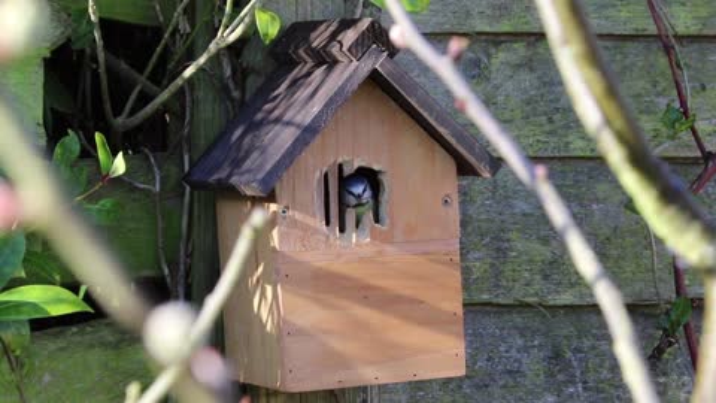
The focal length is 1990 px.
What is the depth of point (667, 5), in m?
1.612
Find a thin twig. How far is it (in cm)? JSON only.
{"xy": [185, 199], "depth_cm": 144.3}
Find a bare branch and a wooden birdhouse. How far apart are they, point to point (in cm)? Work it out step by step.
Bare branch: pixel (160, 221), depth ~ 144.0 cm
Wooden birdhouse: pixel (342, 217), depth ~ 135.7 cm
Gap across the image ~ 13.2 cm
Depth gap = 144.0 - 135.7 = 8.3 cm
Straight-line distance = sqrt(gap across the image**2 + depth gap**2) = sqrt(13.2**2 + 8.3**2) = 15.6 cm
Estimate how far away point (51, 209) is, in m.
0.702
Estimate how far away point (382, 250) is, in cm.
135.9
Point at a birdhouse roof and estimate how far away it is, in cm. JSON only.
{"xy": [316, 102], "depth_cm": 132.7}
